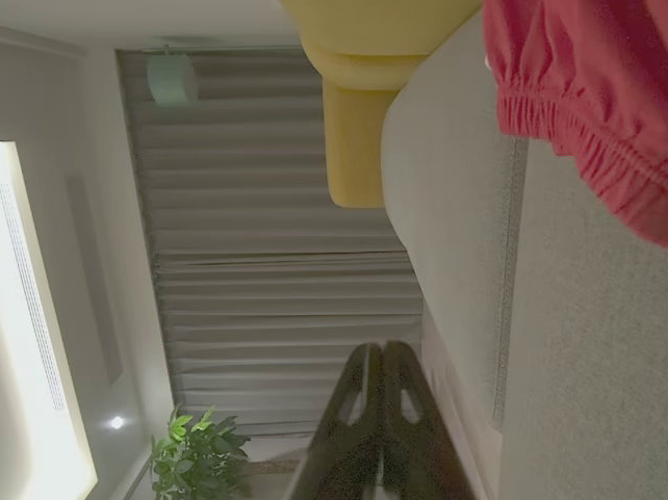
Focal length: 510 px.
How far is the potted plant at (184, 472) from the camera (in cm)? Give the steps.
True size: about 72.5 cm
Opposite edges: (155, 496), (237, 433)
Size in the image = sqrt((237 - 155)^2 + (496 - 433)^2) = 103 px
Distance from the camera = focal length * true size / size in the image = 510 * 72.5 / 103 = 359.0 cm
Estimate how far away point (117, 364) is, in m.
3.90
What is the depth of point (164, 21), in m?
2.51
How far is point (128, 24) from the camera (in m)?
2.56
